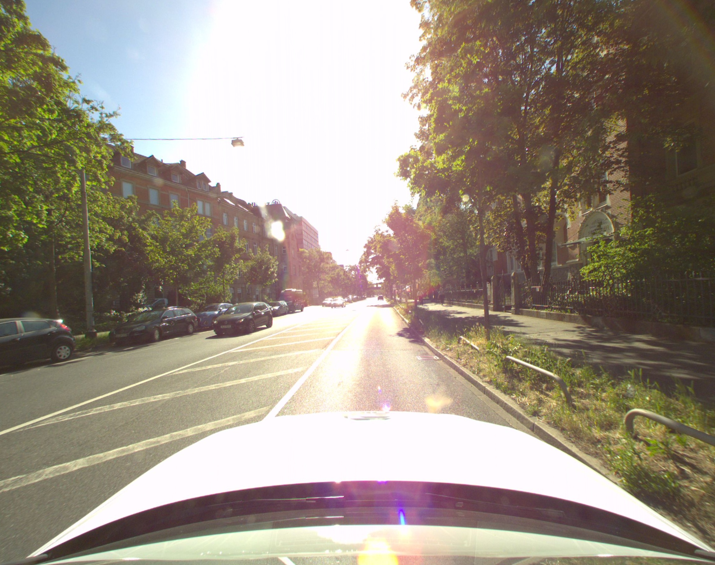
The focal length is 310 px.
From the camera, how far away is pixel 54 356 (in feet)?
30.8

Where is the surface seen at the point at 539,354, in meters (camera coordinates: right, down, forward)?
(3.14, 1.24, 5.19)

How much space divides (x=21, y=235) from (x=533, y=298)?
21.3 m

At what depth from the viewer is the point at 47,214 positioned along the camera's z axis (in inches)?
439

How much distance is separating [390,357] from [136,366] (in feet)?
20.9

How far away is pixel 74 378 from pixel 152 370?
1.56m

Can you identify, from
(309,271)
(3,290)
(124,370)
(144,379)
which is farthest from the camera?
(309,271)

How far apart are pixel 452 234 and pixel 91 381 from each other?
107 ft

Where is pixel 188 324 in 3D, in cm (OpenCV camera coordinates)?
(-879, 215, 1591)

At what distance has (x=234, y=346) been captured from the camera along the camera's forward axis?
10.3m

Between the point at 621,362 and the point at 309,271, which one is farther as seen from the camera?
the point at 309,271

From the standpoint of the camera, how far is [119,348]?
40.0ft

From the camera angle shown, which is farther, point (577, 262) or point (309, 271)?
point (309, 271)

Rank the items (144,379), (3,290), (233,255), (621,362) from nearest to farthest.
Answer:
1. (621,362)
2. (144,379)
3. (3,290)
4. (233,255)

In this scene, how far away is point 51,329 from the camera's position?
375 inches

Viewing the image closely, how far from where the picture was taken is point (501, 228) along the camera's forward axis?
13.4m

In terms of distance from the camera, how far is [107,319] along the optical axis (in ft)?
64.6

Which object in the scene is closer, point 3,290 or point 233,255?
point 3,290

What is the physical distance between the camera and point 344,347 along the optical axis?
9.23 m

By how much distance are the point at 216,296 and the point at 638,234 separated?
3045cm

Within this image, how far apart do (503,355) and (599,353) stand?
2198 mm

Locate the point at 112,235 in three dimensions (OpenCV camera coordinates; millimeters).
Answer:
(-16593, -3110, 21005)

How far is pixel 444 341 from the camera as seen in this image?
28.4 ft
